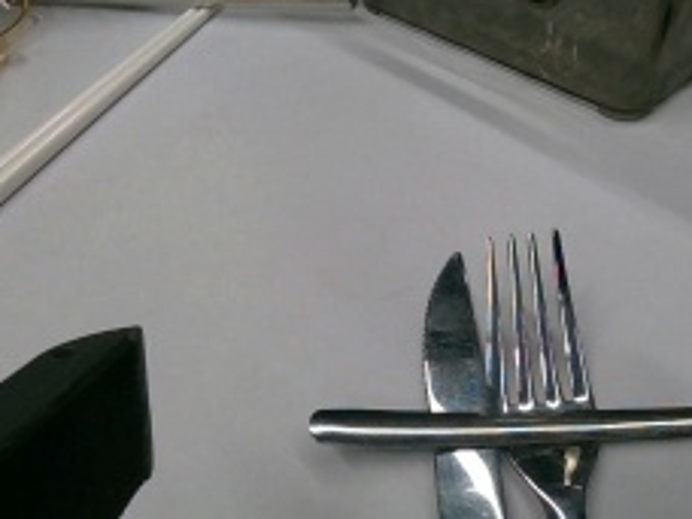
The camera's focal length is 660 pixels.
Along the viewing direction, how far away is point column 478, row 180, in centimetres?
I'd say 21.2 cm.
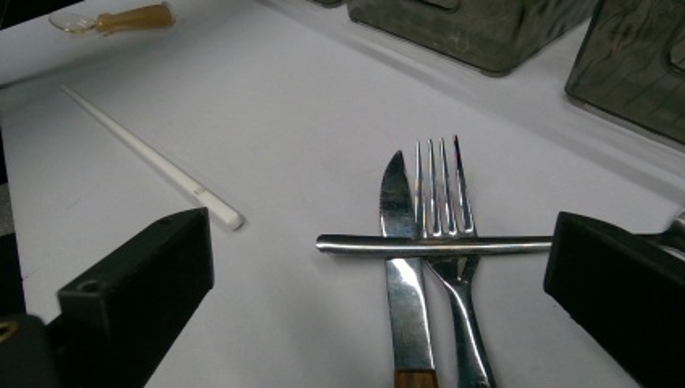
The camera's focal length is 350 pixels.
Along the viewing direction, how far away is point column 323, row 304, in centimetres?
I'd say 13.6 cm.
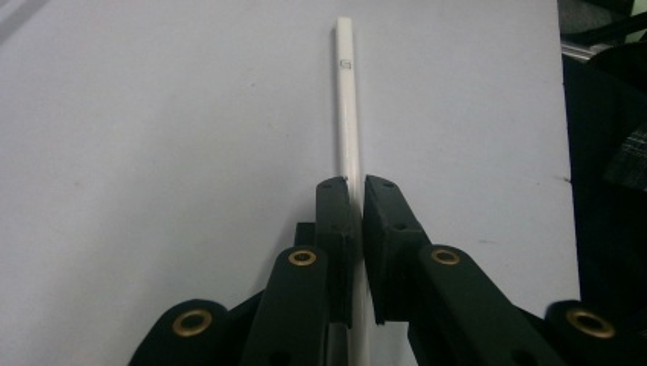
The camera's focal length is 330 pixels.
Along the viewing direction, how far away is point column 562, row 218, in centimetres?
I'd say 11.7 cm.
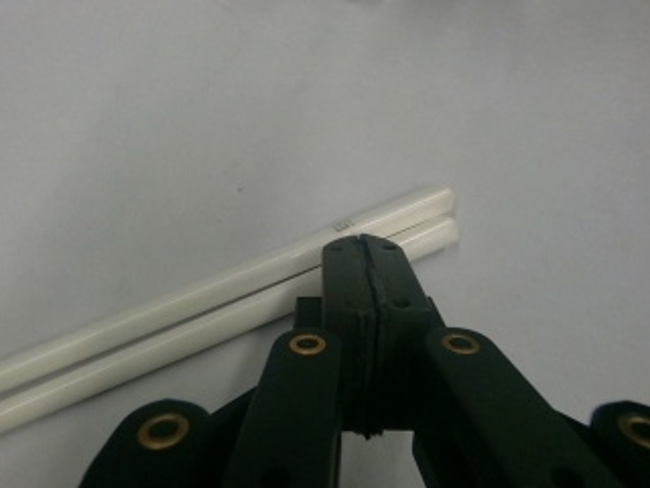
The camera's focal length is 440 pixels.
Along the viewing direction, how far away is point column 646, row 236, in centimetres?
I'd say 12.5 cm.
